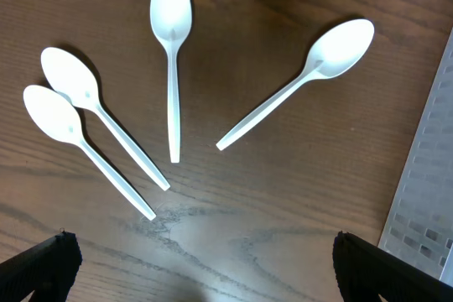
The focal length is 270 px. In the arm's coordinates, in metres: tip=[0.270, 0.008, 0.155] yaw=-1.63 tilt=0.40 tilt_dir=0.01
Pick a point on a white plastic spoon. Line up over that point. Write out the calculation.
White plastic spoon: pixel (171, 17)
Spot straight below the gripper: (207, 176)
Error right in the image: about -0.033 m
Error up in the image: about 0.144 m
Image right, in the arm's axes = (cos(yaw), sin(yaw)) = (cos(-1.63), sin(-1.63)) = (-0.059, -0.998)
Image up, in the arm's axes = (-sin(yaw), cos(yaw)) = (0.998, -0.059)
Move = error right * image right + error up * image up = -0.033 * (-0.059, -0.998) + 0.144 * (0.998, -0.059) = (0.146, 0.024) m
Goal = tip + move = (0.270, 0.008) + (0.146, 0.024) = (0.416, 0.032) m
Distance to move = sqrt(0.146^2 + 0.024^2) = 0.148 m
Lined up to begin with (within 0.02 m)? 0.148 >= 0.02, so no
